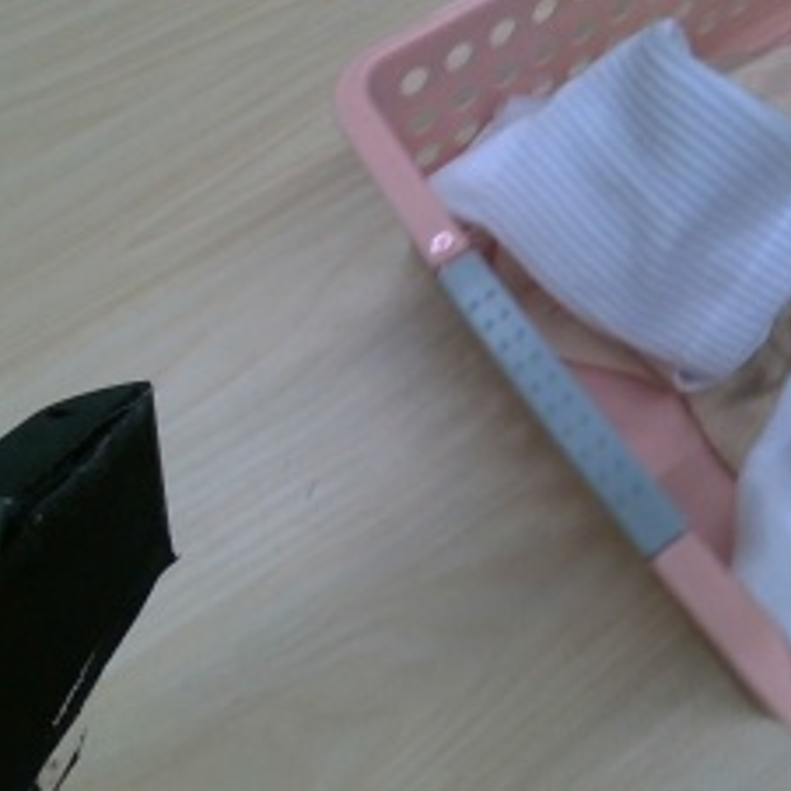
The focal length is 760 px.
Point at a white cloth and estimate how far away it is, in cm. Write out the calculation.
Location: (659, 194)
Edges: (546, 105), (785, 300)
Apparent size = √((785 − 546)² + (300 − 105)²) = 308 px
Actual size ≈ 8.6 cm
Distance from the camera = focal length × actual size / apparent size = 760 × 8.6 / 308 = 21.2 cm
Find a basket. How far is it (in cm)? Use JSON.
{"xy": [526, 29], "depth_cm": 22.5}
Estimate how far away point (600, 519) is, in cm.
23.8
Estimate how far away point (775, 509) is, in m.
0.185
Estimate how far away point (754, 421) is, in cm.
23.7
